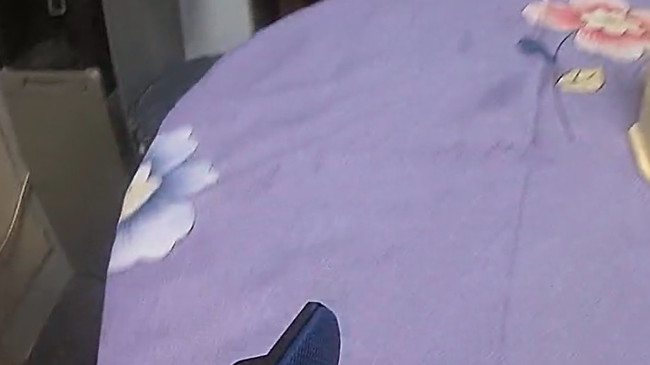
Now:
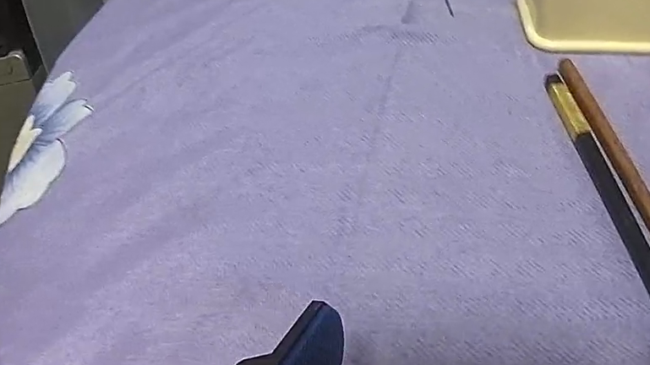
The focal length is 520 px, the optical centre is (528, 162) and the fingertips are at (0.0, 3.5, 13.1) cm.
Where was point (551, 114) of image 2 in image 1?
out of view
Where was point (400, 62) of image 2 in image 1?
[530, 184]
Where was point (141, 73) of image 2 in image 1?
[269, 150]
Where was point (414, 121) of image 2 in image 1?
[547, 244]
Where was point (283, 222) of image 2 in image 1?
[429, 325]
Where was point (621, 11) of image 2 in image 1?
out of view
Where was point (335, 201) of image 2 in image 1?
[478, 312]
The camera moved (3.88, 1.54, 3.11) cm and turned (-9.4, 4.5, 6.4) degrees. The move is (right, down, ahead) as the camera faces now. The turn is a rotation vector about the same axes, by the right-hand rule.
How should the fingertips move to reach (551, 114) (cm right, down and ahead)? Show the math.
In image 1: out of view, so can't triangulate
Depth ≈ 22.1 cm
Right of the camera = (x - centre x) × depth / focal length = (551 - 528) × 22.1 / 520 = 1.0 cm
Down from the camera = (y - centre y) × depth / focal length = (114 - 162) × 22.1 / 520 = -2.0 cm
Offset = (right, down, depth) - fingertips = (1.0, -2.0, 22.1) - (0.0, 3.5, 13.1) = (1.0, -5.5, 9.0) cm
Between the fingers? no
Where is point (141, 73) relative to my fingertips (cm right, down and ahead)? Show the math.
In image 1: (269, 150)
Lens distortion: too large to triangulate
Depth ≈ 21.5 cm
Right of the camera ≈ -20.4 cm
Down from the camera ≈ -4.6 cm
Offset = (right, down, depth) - fingertips = (-20.4, -4.6, 21.5) - (0.0, 3.5, 13.1) = (-20.4, -8.1, 8.4) cm
Between the fingers? no
